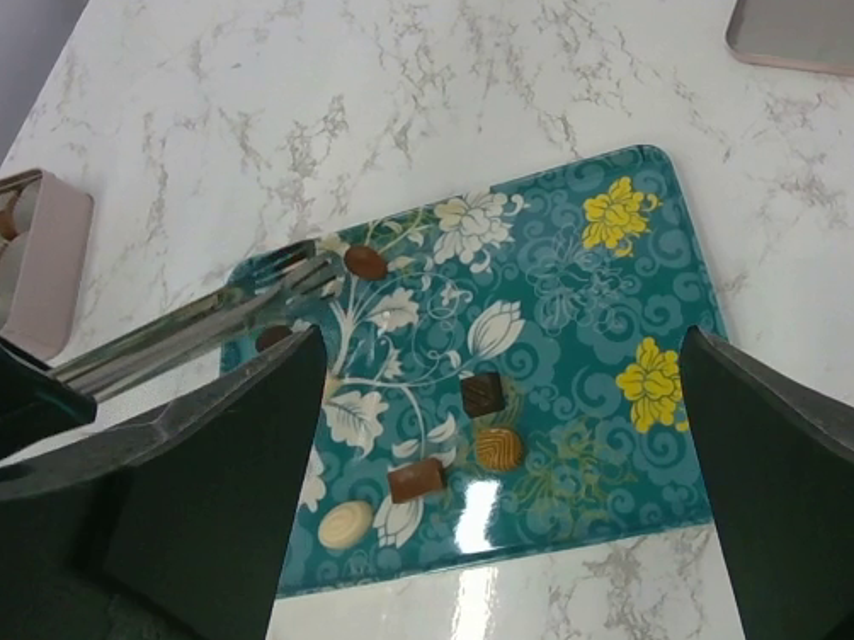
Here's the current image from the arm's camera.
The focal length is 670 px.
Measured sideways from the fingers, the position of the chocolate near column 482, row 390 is 14 millimeters to the left.
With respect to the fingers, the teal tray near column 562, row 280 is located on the right.
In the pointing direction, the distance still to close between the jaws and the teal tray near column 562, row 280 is 217 millimeters.
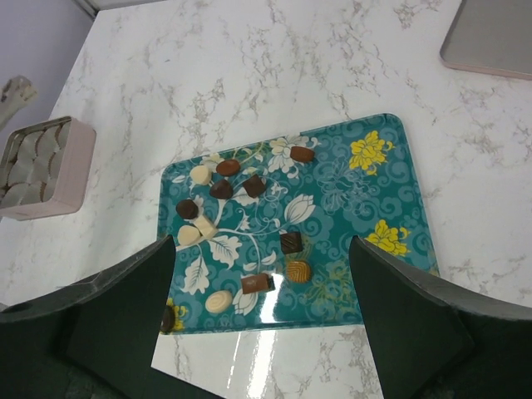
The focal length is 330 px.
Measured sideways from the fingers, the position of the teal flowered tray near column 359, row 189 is 128 millimeters to the right.
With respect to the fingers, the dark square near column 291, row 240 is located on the right.
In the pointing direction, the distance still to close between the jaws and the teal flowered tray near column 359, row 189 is 207 millimeters.
